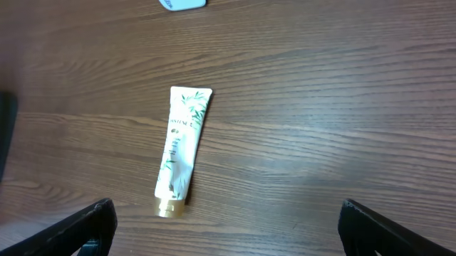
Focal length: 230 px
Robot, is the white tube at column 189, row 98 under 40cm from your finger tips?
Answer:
yes
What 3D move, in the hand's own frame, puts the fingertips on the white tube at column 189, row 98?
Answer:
left 6.3cm, down 4.6cm, forward 30.0cm
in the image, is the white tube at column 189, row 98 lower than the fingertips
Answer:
no
